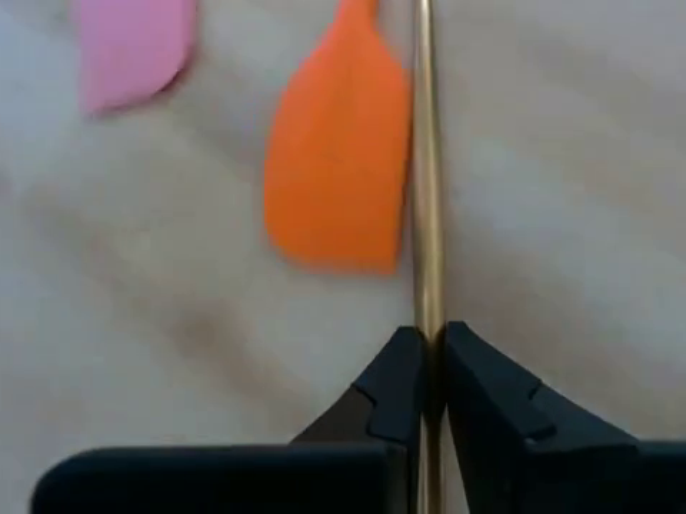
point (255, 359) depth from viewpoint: 12.0 centimetres
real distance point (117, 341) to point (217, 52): 8.7 centimetres
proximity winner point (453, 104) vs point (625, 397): point (625, 397)
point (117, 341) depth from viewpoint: 13.1 centimetres
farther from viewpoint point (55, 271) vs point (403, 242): point (55, 271)
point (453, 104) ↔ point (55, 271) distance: 12.2 centimetres
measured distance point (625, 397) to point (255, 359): 8.8 centimetres
